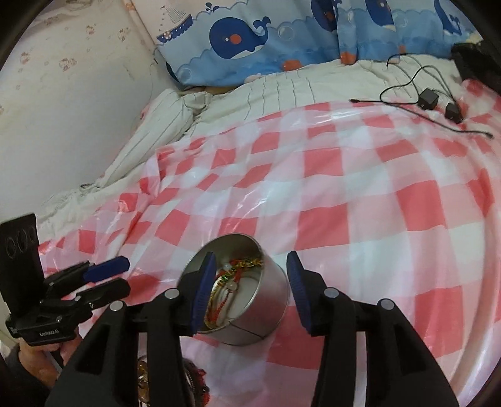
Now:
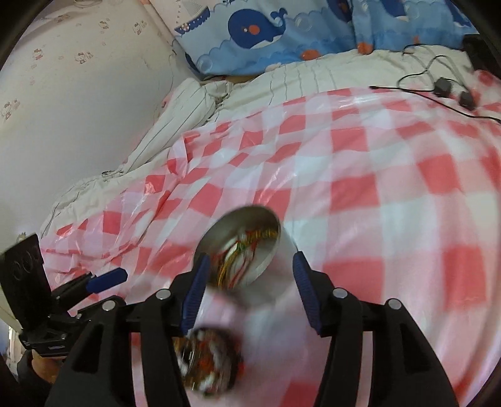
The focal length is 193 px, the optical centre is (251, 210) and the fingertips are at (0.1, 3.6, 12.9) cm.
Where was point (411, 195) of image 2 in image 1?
[385, 231]
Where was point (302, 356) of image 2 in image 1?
[263, 396]
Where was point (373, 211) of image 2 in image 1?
[342, 249]
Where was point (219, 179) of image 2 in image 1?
[187, 203]
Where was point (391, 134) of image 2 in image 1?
[369, 155]
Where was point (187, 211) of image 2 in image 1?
[155, 237]
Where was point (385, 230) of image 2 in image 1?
[353, 271]
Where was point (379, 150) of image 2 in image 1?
[354, 174]
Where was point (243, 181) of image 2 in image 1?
[210, 207]
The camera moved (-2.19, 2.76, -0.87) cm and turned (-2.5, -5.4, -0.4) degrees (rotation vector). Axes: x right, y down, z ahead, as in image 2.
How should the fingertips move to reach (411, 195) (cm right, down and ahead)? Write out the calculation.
Same point in image 1: (385, 231)
Lens distortion: too large to triangulate
Estimated depth: about 14.0 cm
Right of the camera: about 15.6 cm
Down from the camera: about -1.4 cm
Offset = (right, down, depth) - fingertips = (15.6, -1.4, 14.0) - (0.1, 3.6, 12.9) = (15.5, -5.0, 1.1) cm
If I closed now, would that point be between the fingertips? no
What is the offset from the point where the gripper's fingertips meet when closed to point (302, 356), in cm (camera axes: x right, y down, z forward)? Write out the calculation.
Same point in image 1: (263, 396)
Lens distortion: too large to triangulate
Estimated depth: about 11.3 cm
Right of the camera: about 4.0 cm
Down from the camera: about 11.3 cm
Offset = (right, down, depth) - fingertips = (4.0, 11.3, 11.3) - (0.1, 3.6, 12.9) = (3.9, 7.7, -1.6) cm
If I closed now, would that point be between the fingertips? no
